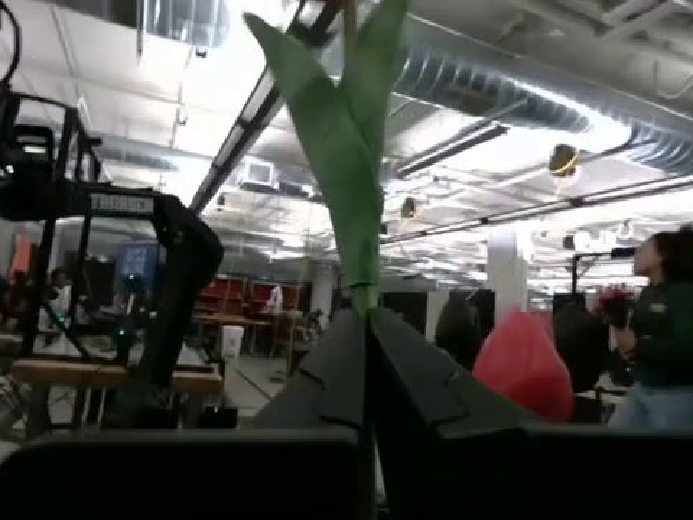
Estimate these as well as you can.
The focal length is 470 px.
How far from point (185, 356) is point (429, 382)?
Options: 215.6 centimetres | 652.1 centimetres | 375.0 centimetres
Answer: 215.6 centimetres
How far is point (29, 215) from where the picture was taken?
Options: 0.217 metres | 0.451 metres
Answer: 0.451 metres
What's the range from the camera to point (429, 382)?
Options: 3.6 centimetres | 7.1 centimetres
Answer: 7.1 centimetres
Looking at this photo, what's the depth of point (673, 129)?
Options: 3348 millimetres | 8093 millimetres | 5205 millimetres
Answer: 3348 millimetres
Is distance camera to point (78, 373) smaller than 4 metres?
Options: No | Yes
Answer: Yes
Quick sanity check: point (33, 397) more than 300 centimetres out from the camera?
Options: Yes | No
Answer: No
